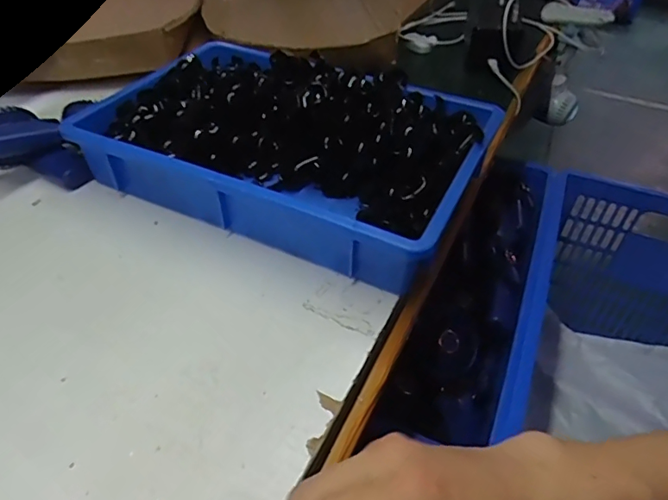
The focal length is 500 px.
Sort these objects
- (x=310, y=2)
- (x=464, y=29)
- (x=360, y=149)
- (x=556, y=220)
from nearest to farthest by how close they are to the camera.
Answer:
(x=360, y=149), (x=556, y=220), (x=464, y=29), (x=310, y=2)

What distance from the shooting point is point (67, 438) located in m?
0.377

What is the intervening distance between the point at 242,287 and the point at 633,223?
864 millimetres

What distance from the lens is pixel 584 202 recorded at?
1022 mm

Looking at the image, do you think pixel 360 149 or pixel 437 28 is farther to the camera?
pixel 437 28

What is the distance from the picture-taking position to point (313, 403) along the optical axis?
1.318ft

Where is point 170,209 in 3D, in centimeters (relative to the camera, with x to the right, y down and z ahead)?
(-18.7, -4.6, 57.7)

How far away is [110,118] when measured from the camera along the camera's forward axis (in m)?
0.579

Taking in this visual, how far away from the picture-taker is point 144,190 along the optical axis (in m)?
0.576

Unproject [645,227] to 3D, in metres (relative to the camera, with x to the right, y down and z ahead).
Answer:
(0.620, -0.045, 1.001)

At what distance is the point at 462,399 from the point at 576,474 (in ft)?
1.252

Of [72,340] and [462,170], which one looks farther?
[462,170]

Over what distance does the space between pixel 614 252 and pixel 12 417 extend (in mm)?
1094

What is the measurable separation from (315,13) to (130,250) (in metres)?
0.811

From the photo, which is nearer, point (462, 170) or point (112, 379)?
point (112, 379)

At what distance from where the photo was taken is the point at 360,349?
0.440 metres

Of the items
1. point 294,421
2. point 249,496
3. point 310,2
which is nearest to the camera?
point 249,496

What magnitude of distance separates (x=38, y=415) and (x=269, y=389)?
178 mm

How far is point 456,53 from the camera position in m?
0.929

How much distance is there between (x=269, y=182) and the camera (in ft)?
2.012

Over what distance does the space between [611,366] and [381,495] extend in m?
1.167

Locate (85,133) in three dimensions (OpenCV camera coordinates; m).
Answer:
(-0.272, -0.128, 0.550)

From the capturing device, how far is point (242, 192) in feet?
1.585
